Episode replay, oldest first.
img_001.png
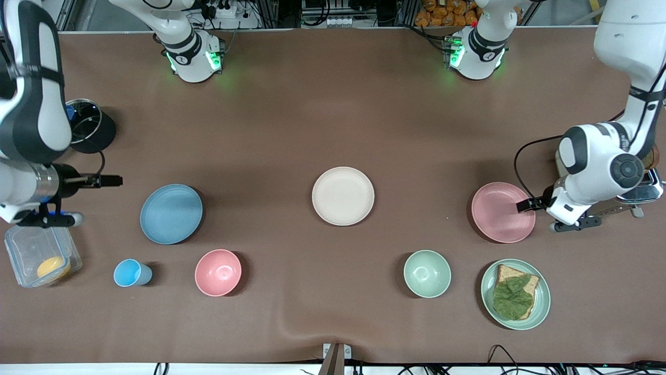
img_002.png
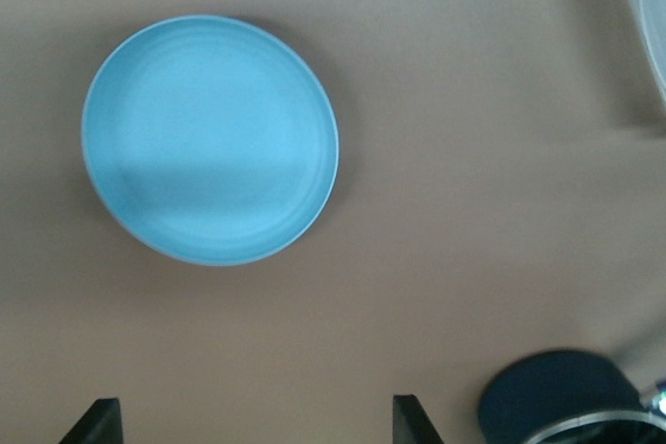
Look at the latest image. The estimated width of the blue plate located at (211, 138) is 7.9 in.
